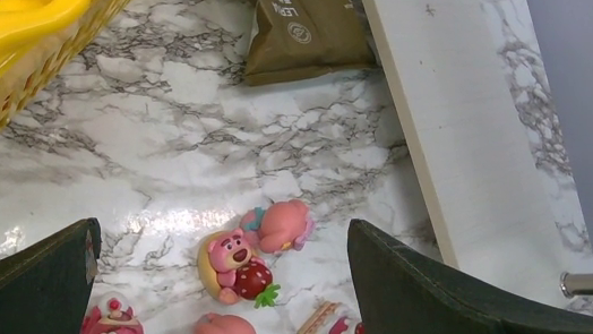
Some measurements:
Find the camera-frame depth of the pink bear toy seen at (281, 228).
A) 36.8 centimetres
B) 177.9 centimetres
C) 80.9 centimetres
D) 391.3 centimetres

A

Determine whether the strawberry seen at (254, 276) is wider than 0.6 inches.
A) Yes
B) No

A

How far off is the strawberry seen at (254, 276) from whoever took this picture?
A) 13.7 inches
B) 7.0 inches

A

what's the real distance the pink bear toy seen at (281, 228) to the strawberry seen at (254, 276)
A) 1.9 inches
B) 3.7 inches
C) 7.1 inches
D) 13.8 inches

A

